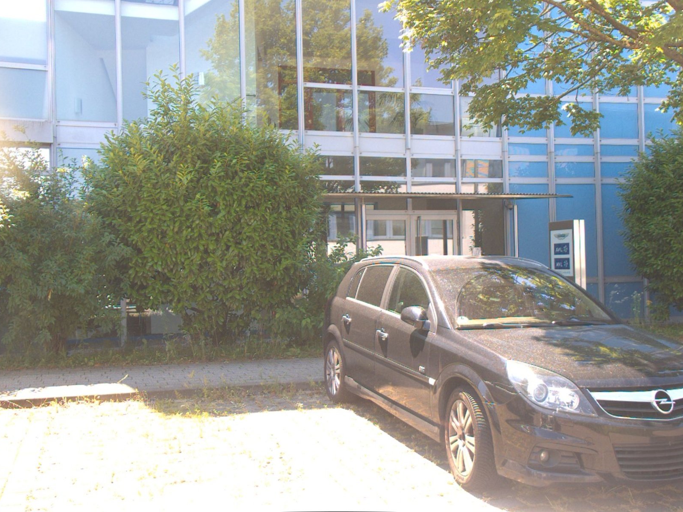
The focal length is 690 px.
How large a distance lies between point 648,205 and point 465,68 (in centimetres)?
847

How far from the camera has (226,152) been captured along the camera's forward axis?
9.84 meters

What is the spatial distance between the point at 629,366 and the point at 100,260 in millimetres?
7112

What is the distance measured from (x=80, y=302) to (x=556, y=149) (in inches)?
453

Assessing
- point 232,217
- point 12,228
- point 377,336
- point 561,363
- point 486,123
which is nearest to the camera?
point 561,363

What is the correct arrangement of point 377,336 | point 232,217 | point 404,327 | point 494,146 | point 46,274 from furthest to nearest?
point 494,146
point 232,217
point 46,274
point 377,336
point 404,327

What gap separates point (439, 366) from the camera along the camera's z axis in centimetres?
492

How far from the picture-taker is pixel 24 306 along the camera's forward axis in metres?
8.55

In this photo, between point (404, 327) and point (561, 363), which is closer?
point (561, 363)

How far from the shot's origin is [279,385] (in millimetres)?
7713

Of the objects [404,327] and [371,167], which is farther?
[371,167]

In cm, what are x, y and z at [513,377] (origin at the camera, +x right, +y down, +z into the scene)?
(105, 70, 422)

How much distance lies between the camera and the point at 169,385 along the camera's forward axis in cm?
760

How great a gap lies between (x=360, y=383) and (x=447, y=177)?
9356 millimetres

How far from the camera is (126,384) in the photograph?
762 centimetres

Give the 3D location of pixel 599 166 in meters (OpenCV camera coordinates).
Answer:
(6.11, -2.02, 16.37)

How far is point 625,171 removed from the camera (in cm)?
1462

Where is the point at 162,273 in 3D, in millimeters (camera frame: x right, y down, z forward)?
(-2525, 238, 9709)

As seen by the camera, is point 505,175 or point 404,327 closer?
point 404,327

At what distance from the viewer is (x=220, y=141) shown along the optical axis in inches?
400

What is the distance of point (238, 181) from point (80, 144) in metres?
4.92

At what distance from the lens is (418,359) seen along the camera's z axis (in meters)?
5.20

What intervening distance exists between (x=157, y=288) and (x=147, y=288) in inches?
29.2
